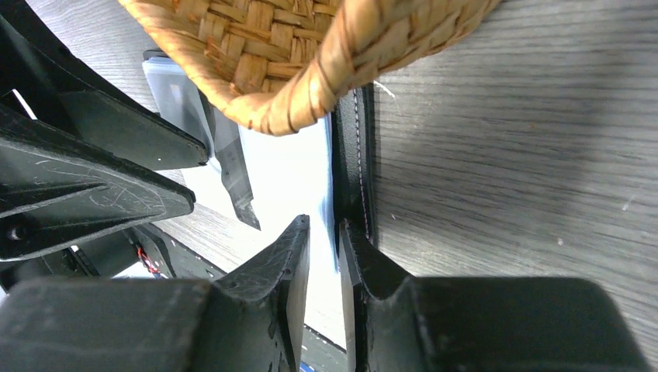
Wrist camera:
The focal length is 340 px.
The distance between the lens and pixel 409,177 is 0.121 metres.
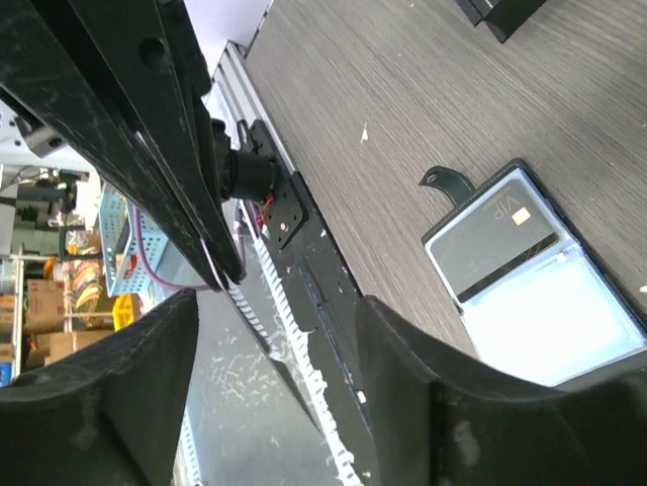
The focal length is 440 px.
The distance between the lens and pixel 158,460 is 0.089 metres.
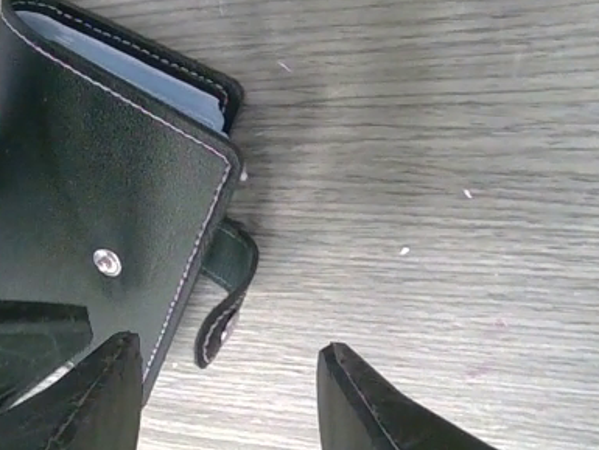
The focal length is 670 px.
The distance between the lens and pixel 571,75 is 0.161 metres.
